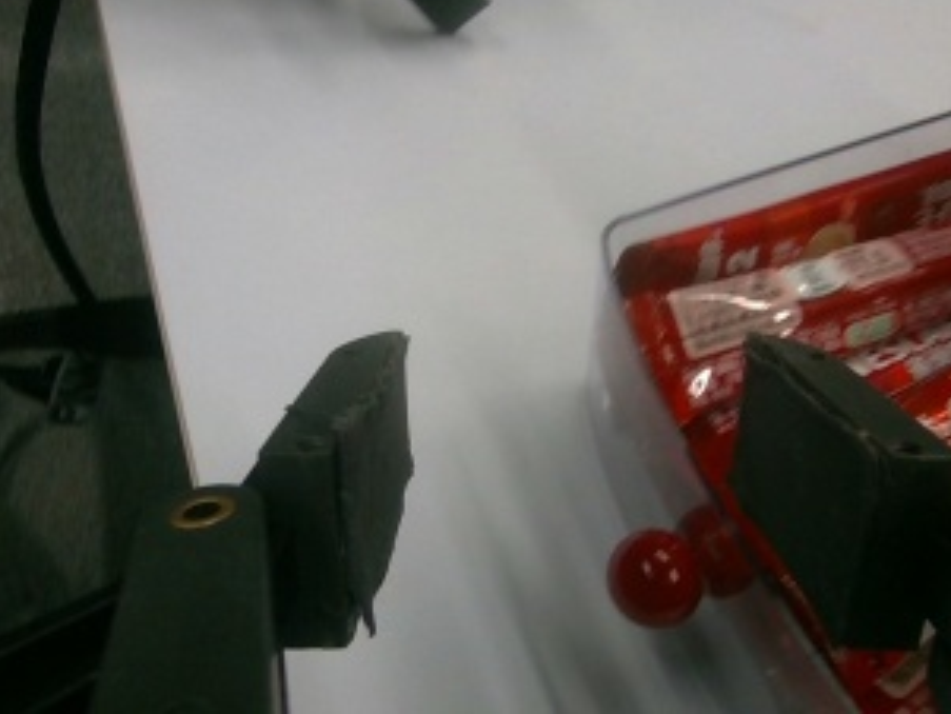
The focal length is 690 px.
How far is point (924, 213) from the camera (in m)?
0.156
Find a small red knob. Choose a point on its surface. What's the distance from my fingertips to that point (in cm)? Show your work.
Where the fingertips would meet: at (565, 375), depth ~ 11.2 cm
Small red knob: at (652, 563), depth ~ 12.1 cm
Ahead = object depth - fingertip depth = 12.1 - 11.2 = 0.9 cm
Right of the fingertips ~ 1.6 cm
Down from the fingertips ~ 3.4 cm
Total distance = sqrt(ahead**2 + right**2 + down**2) = sqrt(0.9**2 + 1.6**2 + 3.4**2) = 3.9 cm
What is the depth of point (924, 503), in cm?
6.7
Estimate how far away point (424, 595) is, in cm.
14.8
